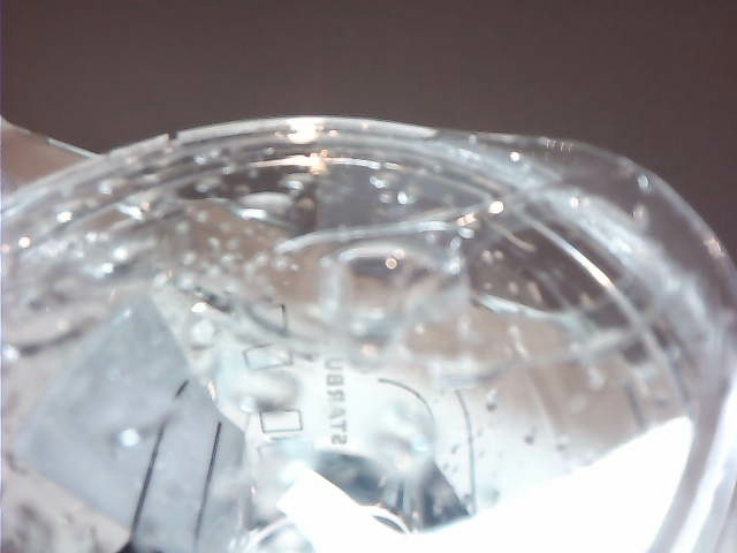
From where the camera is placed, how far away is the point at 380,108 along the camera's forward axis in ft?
1.373

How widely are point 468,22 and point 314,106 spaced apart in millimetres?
163

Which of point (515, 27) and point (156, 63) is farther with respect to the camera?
point (156, 63)

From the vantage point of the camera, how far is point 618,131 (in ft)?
1.072

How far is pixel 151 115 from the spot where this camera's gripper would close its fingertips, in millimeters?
606

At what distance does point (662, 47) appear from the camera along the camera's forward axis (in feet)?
0.948

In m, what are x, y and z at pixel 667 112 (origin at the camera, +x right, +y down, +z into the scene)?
(0.170, -0.094, 0.305)

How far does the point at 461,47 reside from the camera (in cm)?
35.4

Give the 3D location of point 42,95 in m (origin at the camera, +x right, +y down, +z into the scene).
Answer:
(-0.450, -0.243, 0.710)

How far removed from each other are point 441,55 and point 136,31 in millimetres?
347

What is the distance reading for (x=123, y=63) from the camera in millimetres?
574

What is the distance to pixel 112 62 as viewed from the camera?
58.5 centimetres

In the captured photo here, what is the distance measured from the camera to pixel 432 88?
0.383m

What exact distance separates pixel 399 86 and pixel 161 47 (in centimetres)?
27.7

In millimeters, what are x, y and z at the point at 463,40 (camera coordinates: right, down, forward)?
(59, -156, 351)

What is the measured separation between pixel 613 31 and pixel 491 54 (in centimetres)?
7.5

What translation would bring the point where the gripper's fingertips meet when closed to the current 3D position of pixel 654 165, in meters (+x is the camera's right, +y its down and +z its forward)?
(0.182, -0.105, 0.230)

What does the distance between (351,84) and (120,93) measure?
0.340m

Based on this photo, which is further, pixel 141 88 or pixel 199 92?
pixel 141 88

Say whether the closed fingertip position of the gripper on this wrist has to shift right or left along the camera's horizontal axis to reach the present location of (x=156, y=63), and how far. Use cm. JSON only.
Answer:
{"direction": "left", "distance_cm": 21.8}

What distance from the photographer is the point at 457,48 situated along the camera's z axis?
0.356 meters

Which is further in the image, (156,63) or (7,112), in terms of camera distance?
(7,112)

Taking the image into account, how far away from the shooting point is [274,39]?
1.445 feet

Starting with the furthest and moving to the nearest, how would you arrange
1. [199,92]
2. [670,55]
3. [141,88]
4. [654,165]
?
[141,88] > [199,92] > [654,165] > [670,55]

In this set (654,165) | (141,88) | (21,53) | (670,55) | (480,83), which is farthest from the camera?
(21,53)

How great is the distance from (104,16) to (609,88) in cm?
50.7
